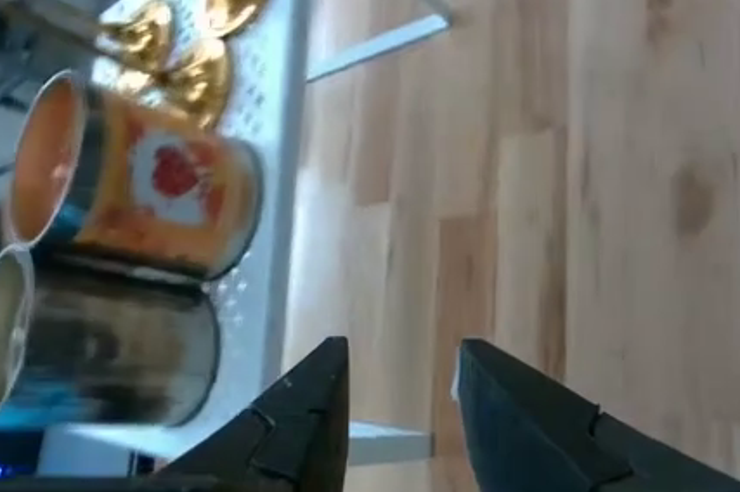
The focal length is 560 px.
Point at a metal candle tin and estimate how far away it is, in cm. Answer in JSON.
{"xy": [92, 347], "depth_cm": 23.3}
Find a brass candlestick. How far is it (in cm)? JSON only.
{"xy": [238, 7], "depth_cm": 30.6}
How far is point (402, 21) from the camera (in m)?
0.443
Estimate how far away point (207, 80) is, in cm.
31.5
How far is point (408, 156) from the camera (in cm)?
41.7
